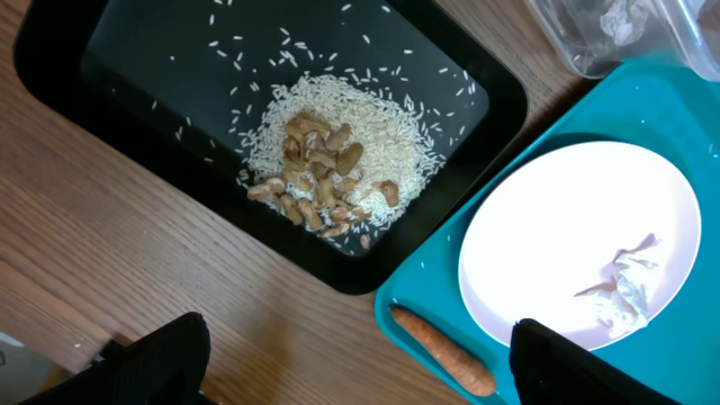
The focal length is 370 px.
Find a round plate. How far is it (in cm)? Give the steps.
Location: (599, 195)
Opposite edges: (465, 238), (696, 251)
Size in the image = sqrt((696 - 465)**2 + (251 - 238)**2) = 231 px
Actual size ~ 18.5 cm
Depth = focal length * actual size / size in the image = 370 * 18.5 / 231 = 29.6 cm
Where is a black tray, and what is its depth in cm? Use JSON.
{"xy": [96, 45], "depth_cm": 24.6}
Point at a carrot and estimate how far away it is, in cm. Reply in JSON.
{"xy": [461, 365], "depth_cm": 31.6}
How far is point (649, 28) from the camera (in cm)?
19.1
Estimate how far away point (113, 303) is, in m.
0.32
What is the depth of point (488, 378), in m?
0.32
